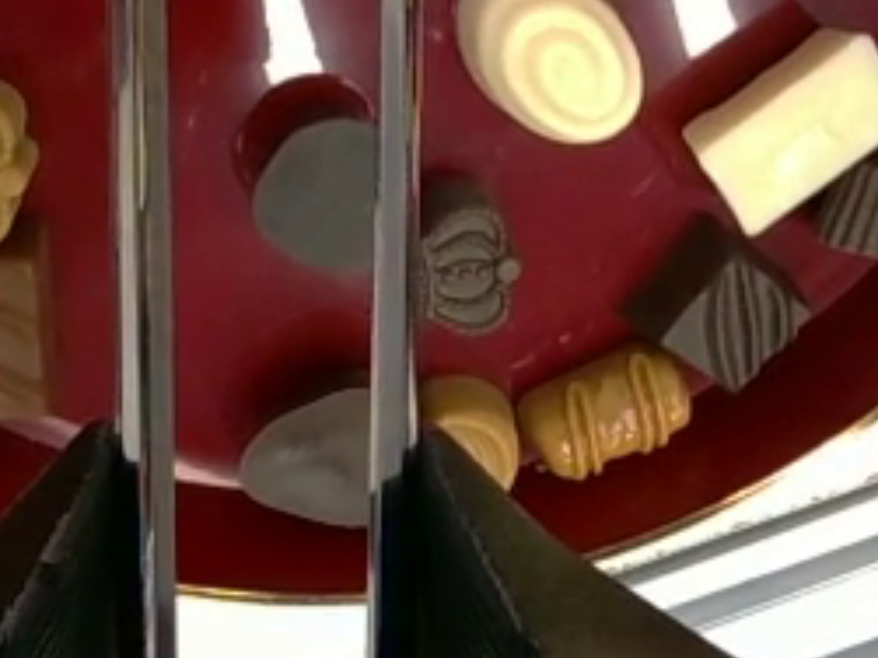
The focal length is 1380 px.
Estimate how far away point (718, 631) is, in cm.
31.6
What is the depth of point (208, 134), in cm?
24.8
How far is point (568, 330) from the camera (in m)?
0.274
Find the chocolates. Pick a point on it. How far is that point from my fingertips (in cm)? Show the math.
Where the fingertips would meet: at (262, 470), depth ≈ 14.9 cm
Chocolates: at (554, 50), depth ≈ 23.6 cm
Ahead = object depth − fingertip depth = 23.6 − 14.9 = 8.7 cm
Right of the fingertips ≈ 4.8 cm
Down from the fingertips ≈ -6.1 cm
Straight-line distance = √(ahead² + right² + down²) = √(8.7² + 4.8² + (-6.1)²) = 11.7 cm
